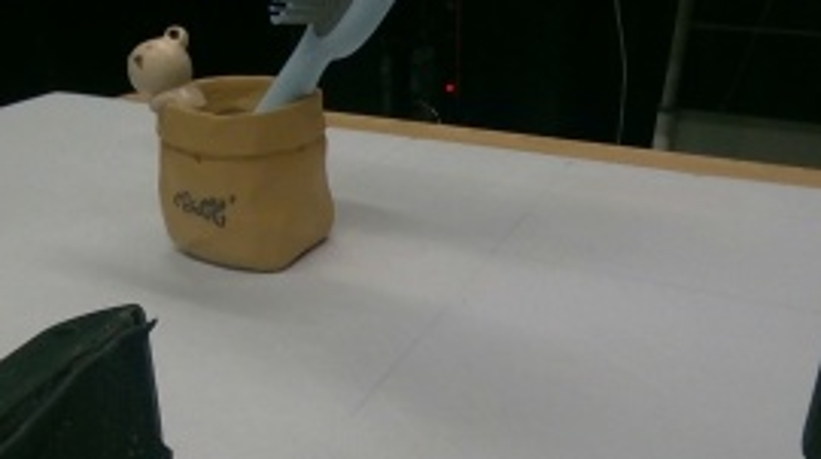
1. Tell me the width of the small tan pouch-shaped pot in the real world. Use cm. Answer in JSON.
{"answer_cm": 7.7}
2. Along the viewing direction, how far away is the small tan pouch-shaped pot, in cm? Answer in JSON.
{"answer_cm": 30.0}
